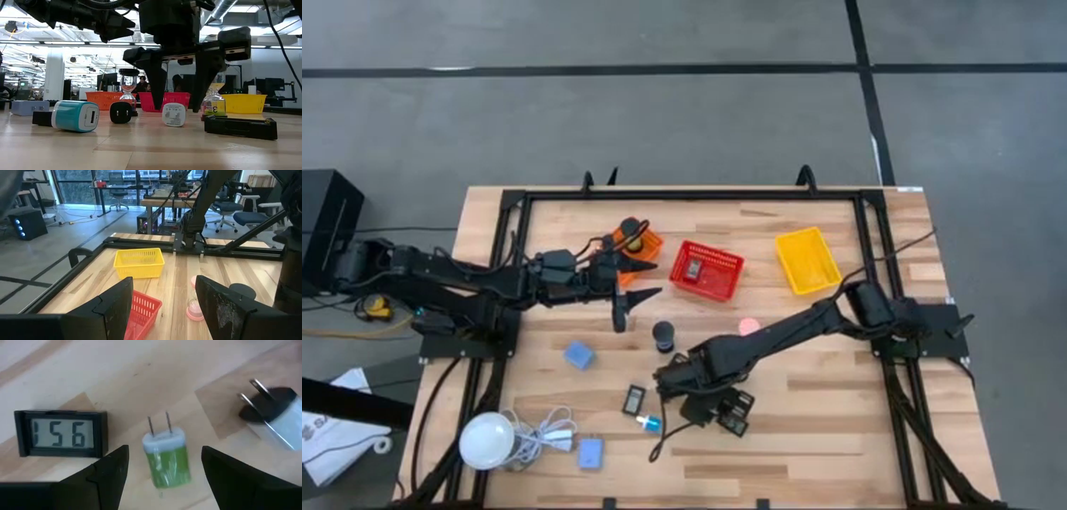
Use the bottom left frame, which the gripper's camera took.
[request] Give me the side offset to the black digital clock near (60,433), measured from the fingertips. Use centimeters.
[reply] 7.7 centimeters to the left, approximately.
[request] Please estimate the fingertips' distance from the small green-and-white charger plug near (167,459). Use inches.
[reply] 0.4 inches in a straight line.
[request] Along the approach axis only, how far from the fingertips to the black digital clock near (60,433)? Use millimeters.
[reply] Approximately 7 millimeters.
